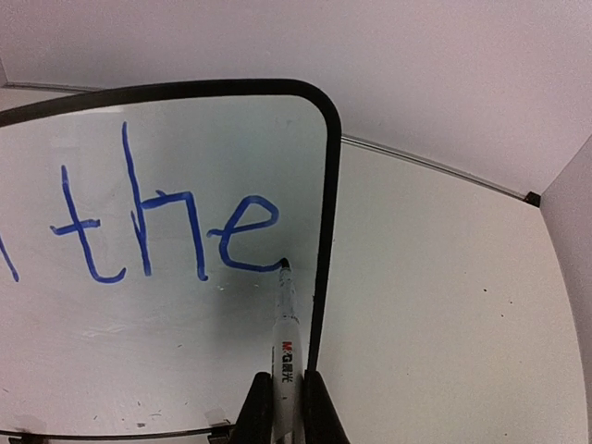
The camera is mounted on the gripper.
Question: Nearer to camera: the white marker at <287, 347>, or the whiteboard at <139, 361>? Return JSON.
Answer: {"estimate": "white marker"}

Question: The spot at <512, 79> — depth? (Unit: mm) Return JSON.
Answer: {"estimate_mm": 345}

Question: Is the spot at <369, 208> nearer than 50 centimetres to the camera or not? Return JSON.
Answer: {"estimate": true}

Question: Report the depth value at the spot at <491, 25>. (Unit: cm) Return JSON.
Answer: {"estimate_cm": 30.1}

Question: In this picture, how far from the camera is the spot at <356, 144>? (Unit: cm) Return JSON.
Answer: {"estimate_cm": 47.0}

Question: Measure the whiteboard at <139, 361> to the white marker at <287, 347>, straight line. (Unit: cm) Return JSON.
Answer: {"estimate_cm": 10.2}

